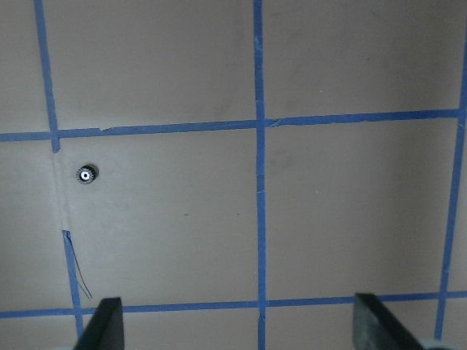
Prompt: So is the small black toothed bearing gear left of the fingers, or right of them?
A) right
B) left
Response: B

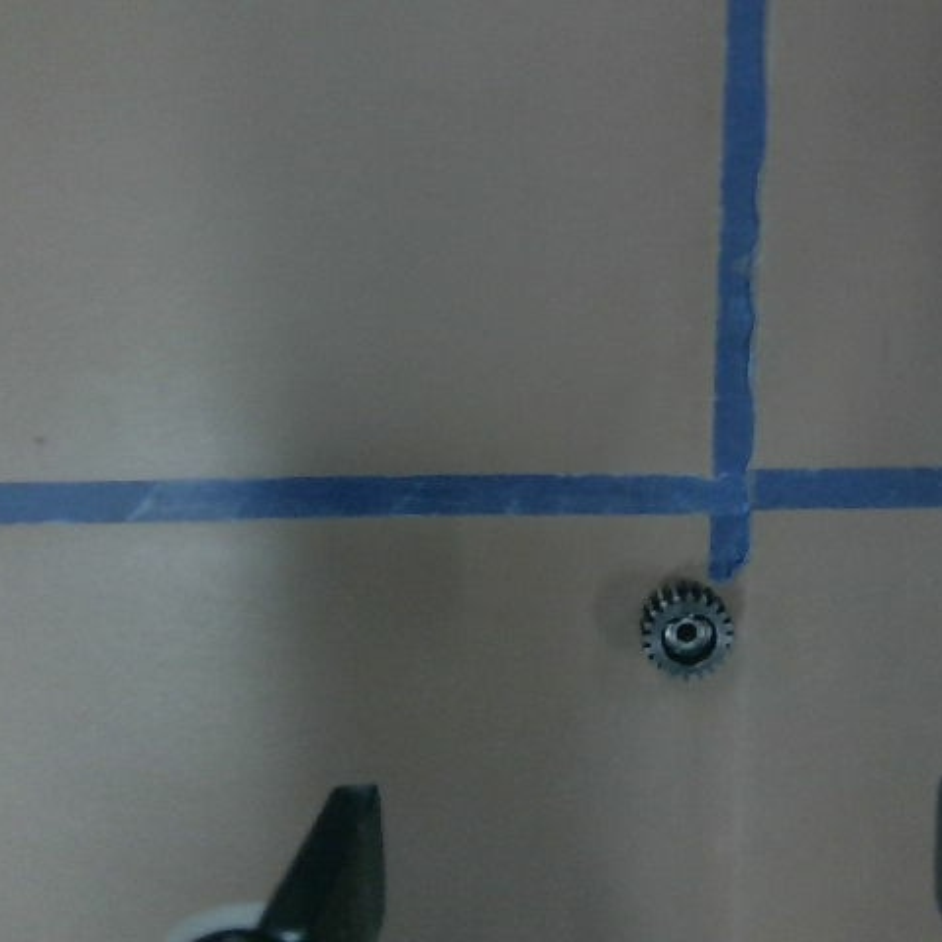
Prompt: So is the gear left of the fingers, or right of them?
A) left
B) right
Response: B

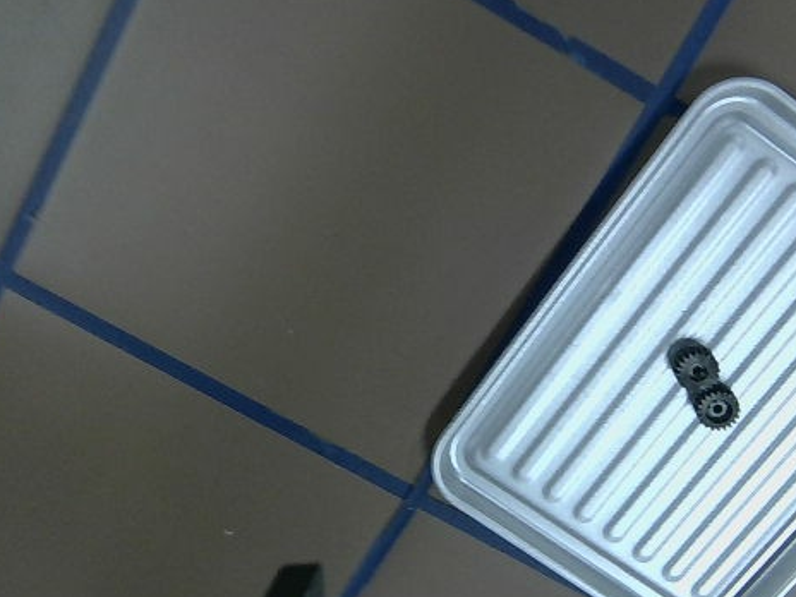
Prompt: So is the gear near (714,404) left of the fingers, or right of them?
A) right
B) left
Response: A

